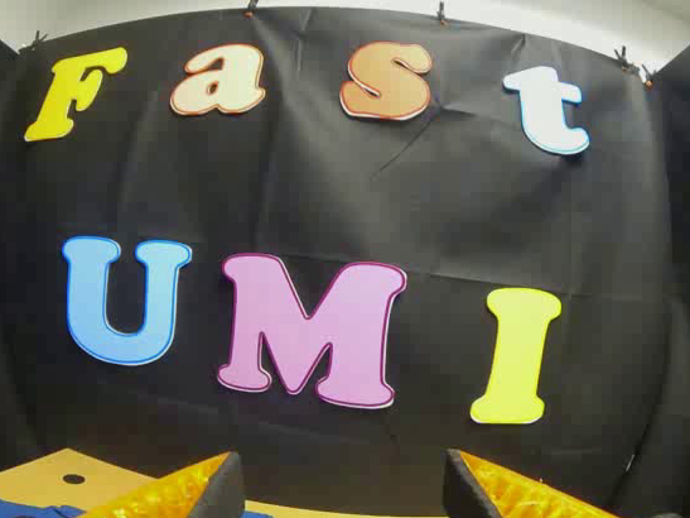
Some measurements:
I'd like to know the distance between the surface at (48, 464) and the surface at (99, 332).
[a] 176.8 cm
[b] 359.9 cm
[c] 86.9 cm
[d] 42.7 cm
d
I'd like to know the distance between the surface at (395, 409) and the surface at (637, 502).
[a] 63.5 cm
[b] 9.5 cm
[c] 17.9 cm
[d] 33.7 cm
a
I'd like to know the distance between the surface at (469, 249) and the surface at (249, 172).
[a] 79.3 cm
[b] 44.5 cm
b
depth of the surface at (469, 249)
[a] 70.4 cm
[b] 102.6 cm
a
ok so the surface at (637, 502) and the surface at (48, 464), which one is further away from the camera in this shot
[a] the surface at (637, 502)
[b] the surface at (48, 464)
b
